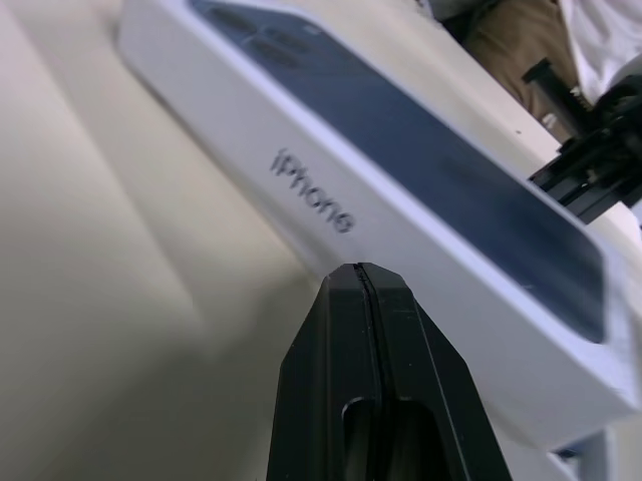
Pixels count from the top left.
From where this photo was taken, how far away is pixel column 507, row 292? Use a full sentence. Answer: The range from the camera to pixel column 507, row 292 is 8.8cm.
Camera-wise, pixel column 340, row 208 or pixel column 565, row 147, which is closer? Use a full sentence. Answer: Weighing pixel column 340, row 208 against pixel column 565, row 147 for camera distance, the nearer is pixel column 340, row 208.
Let me know the depth of pixel column 473, row 403. Use a full sentence. Answer: The estimated depth of pixel column 473, row 403 from the camera is 6.0cm.
